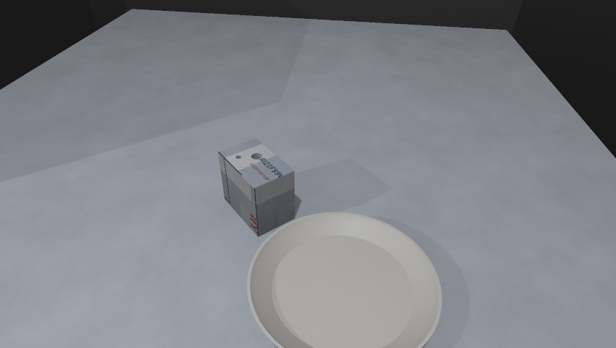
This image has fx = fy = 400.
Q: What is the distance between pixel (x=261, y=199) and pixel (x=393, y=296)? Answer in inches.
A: 4.9 in
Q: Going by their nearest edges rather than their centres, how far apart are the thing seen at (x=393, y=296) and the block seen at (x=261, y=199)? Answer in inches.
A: 0.5 in
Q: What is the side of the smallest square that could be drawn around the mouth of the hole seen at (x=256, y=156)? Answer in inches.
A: 0.4 in
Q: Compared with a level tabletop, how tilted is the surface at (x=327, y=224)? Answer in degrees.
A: 34 degrees
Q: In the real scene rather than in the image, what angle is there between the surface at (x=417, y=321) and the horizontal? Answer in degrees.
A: 33 degrees
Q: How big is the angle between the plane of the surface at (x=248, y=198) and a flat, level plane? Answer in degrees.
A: 90 degrees
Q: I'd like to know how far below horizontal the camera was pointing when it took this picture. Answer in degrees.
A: 38 degrees
